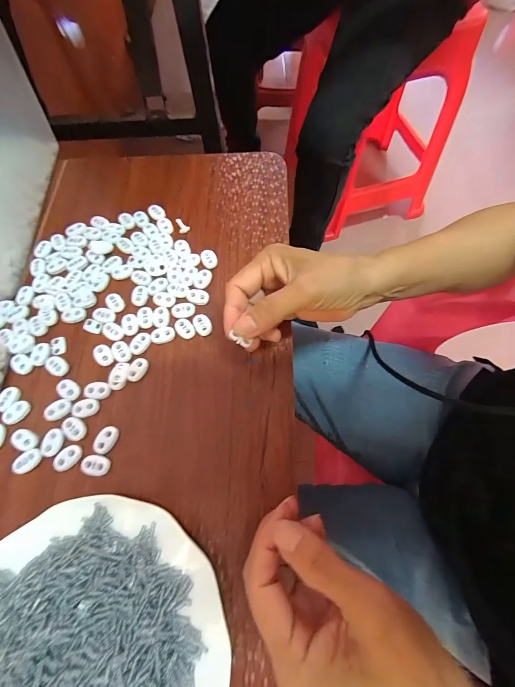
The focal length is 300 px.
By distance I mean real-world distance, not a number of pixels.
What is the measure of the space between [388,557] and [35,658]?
0.983 ft

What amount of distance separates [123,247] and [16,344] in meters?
0.143

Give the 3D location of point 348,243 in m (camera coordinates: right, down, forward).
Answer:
(0.298, -0.326, 0.992)

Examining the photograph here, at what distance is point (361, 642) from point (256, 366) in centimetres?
18.8

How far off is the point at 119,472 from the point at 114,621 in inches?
3.73

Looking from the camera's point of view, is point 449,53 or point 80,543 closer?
point 80,543

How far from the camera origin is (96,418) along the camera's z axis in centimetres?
26.8

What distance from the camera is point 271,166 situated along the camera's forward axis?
37.5 cm

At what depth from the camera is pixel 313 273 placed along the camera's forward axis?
22.1 cm

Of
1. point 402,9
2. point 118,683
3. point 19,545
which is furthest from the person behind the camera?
point 402,9

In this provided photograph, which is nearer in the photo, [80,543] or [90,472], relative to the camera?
[80,543]

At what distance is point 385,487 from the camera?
393 mm

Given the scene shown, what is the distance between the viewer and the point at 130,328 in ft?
0.964

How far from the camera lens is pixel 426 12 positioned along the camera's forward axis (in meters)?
0.494

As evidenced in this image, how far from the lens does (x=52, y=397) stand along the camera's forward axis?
0.913 feet

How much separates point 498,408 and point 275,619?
0.662 ft

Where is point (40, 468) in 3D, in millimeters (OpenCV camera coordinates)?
(-183, 105, 255)

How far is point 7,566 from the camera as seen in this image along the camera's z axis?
212 mm

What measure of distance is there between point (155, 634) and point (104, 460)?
0.404ft

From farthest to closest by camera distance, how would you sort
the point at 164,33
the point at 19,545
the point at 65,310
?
the point at 164,33 > the point at 65,310 > the point at 19,545

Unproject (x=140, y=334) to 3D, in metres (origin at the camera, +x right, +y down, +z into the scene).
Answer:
(-0.112, -0.009, 0.290)

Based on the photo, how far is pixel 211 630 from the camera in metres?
0.195

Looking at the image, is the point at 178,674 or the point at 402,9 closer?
the point at 178,674
